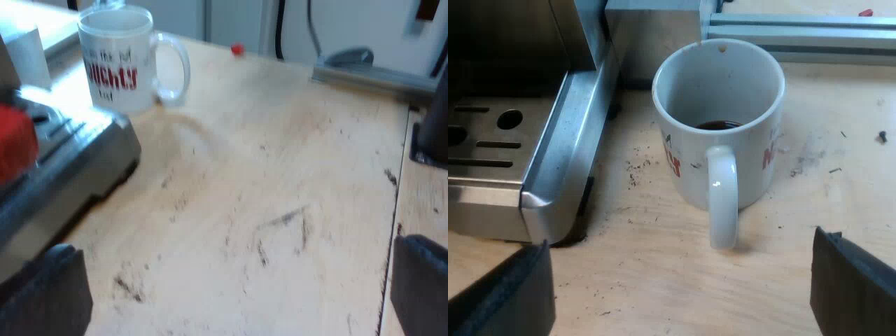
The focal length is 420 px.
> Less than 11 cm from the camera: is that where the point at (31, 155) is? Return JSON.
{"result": false}
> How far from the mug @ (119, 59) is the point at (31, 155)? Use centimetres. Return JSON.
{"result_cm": 33.3}
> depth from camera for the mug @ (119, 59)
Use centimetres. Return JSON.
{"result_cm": 45.3}
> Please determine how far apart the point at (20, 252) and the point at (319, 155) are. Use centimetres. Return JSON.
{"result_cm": 30.5}
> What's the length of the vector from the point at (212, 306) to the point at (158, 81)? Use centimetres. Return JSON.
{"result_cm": 30.3}
